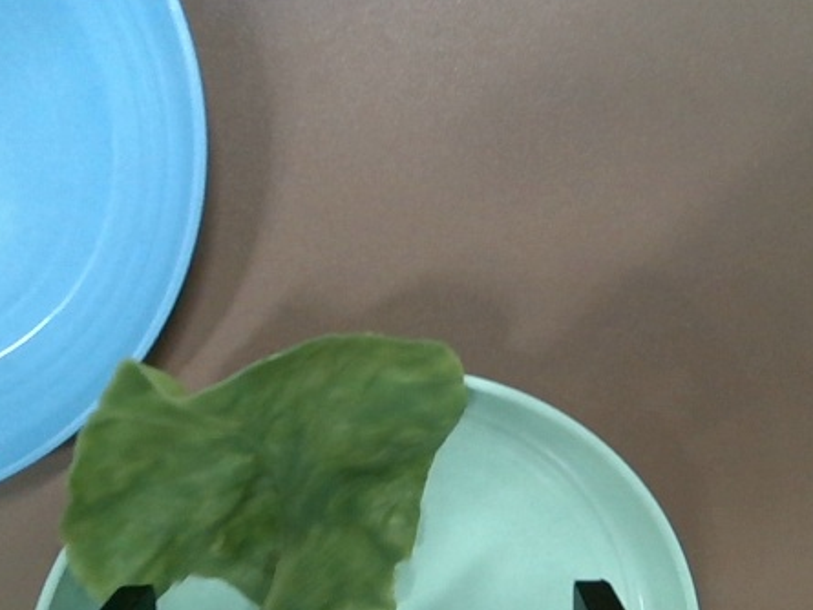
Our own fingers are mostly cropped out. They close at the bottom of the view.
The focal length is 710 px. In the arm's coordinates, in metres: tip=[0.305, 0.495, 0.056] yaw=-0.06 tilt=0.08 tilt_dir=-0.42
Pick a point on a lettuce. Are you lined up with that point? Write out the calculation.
Lettuce: at (273, 481)
Where the gripper would land: (364, 530)
Error right in the picture ≈ -0.024 m
Error up in the picture ≈ 0.017 m
Picture right, in the arm's axes = (cos(yaw), sin(yaw)) = (cos(-0.06), sin(-0.06)) = (0.998, -0.060)
Picture up, in the arm's axes = (-sin(yaw), cos(yaw)) = (0.060, 0.998)
Move = error right · picture right + error up · picture up = -0.024 · (0.998, -0.060) + 0.017 · (0.060, 0.998) = (-0.023, 0.018) m
New position = tip + move = (0.305, 0.495) + (-0.023, 0.018) = (0.282, 0.513) m
Distance to move = √((-0.023)² + 0.018²) = 0.029 m
Lined up (within 0.02 m)? 0.029 ≥ 0.02, so no
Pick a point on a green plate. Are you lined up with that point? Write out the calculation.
Green plate: at (532, 508)
Where the gripper would land: (364, 530)
Error right in the picture ≈ 0.051 m
Error up in the picture ≈ -0.001 m
Picture right, in the arm's axes = (cos(yaw), sin(yaw)) = (cos(-0.06), sin(-0.06)) = (0.998, -0.060)
Picture up, in the arm's axes = (-sin(yaw), cos(yaw)) = (0.060, 0.998)
Move = error right · picture right + error up · picture up = 0.051 · (0.998, -0.060) + (-0.001) · (0.060, 0.998) = (0.051, -0.004) m
New position = tip + move = (0.305, 0.495) + (0.051, -0.004) = (0.356, 0.491) m
Distance to move = √(0.051² + (-0.004)²) = 0.051 m
Lined up (within 0.02 m)? 0.051 ≥ 0.02, so no
